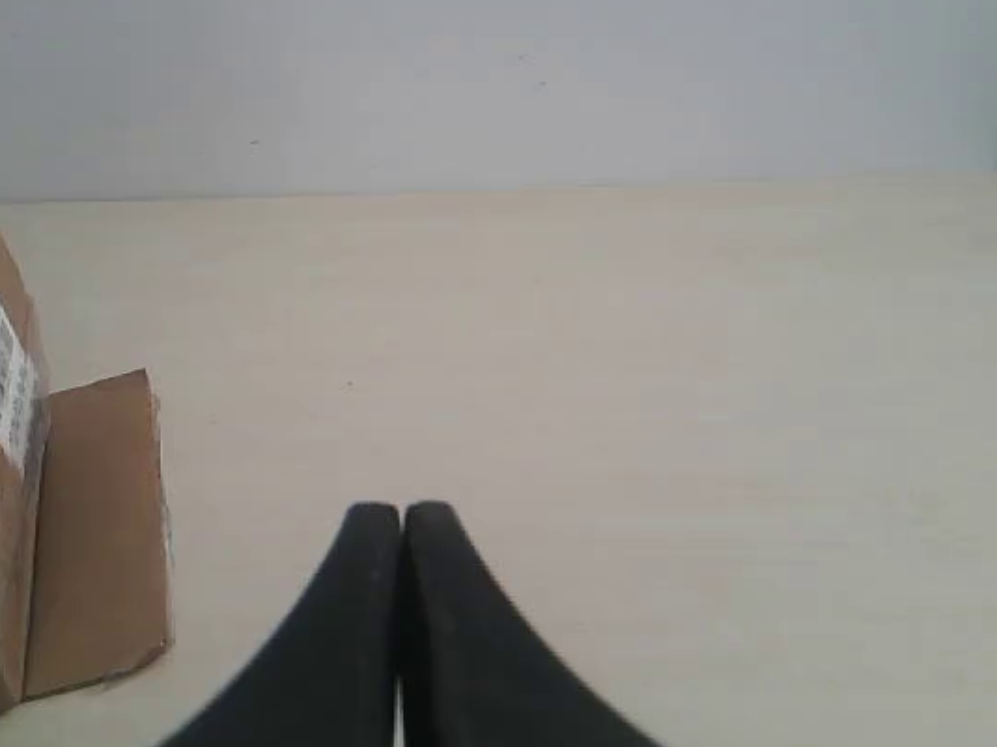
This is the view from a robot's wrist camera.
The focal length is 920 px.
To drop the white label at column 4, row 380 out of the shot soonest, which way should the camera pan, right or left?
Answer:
Right.
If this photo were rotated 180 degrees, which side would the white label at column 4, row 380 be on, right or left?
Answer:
Right.
